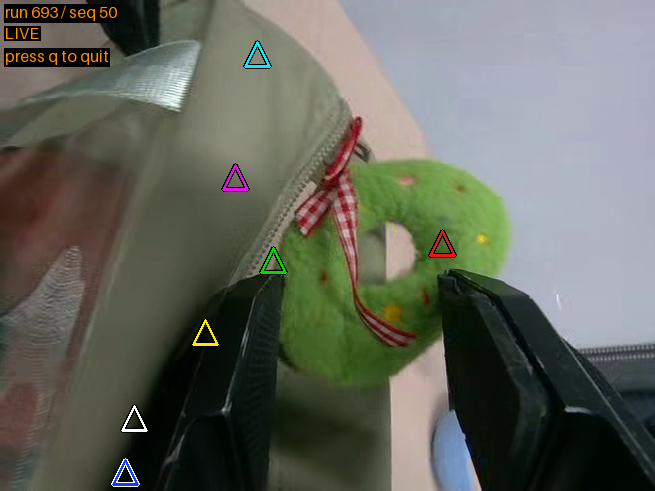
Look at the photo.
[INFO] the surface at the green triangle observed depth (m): 0.118
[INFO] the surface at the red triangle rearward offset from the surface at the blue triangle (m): 0.052
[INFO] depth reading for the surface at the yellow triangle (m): 0.071
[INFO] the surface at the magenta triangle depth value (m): 0.087
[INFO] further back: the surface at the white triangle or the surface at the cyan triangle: surface at the cyan triangle
